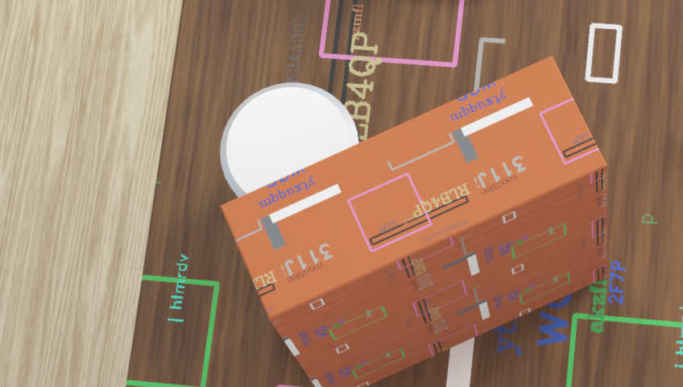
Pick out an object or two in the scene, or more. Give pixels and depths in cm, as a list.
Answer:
- box (429, 230): 98.3 cm

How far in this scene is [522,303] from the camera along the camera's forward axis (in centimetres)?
115.8

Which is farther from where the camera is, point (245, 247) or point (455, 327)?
point (455, 327)

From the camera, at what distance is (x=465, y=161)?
99.0 centimetres

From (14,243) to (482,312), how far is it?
846 mm

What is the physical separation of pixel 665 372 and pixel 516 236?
0.183 m

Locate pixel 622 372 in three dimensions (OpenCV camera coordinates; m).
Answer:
(0.156, 0.099, 1.169)

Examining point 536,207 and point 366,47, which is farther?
point 366,47

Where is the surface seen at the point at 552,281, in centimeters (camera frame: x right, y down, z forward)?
(11.4, 4.8, 114.2)

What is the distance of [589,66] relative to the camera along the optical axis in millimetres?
1221

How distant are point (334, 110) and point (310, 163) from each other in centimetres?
3.2

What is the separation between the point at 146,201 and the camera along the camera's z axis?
189.6 cm

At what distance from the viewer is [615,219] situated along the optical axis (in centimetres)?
119.4

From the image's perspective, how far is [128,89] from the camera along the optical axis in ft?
6.325

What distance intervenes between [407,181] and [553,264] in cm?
14.8

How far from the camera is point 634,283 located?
3.879 ft

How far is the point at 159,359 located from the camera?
120.3cm

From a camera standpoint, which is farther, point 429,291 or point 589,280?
point 589,280
